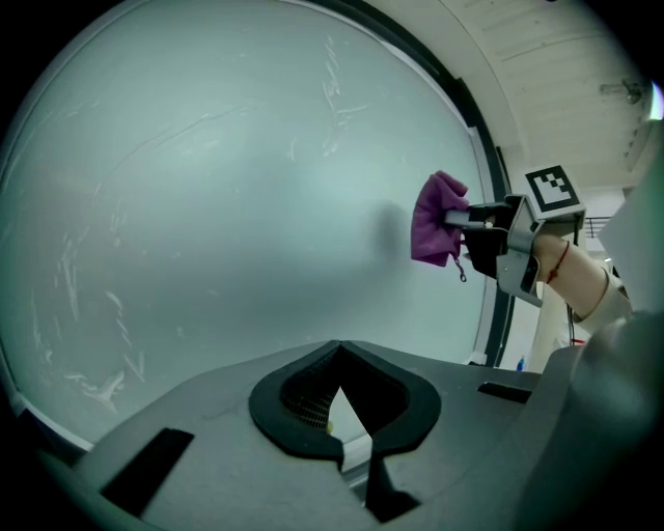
- camera to the spot at pixel column 225, row 225 distance pls
Measure in metres.
- 0.133 meters.
- Would the spot at pixel column 221, row 159 be more than 0.3 meters from the camera in this shot?
- No.
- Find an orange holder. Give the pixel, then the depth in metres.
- I can't answer that: there isn't an orange holder in the photo.
- Find the cloth and give the pixel.
- column 433, row 220
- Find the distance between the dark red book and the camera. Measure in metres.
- I can't find the dark red book in this picture.
